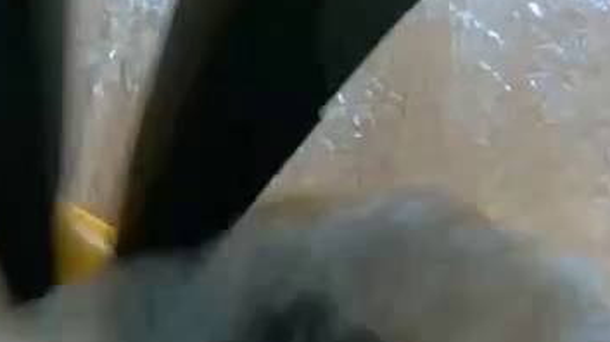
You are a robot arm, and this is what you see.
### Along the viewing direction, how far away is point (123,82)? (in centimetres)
16.4 cm.

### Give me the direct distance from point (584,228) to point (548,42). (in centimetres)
6.5 cm.

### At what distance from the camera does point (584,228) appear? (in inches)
7.8 in.

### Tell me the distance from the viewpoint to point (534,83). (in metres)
0.205 m.

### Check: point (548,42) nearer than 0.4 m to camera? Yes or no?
Yes.

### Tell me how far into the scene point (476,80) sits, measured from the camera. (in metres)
0.199 m.

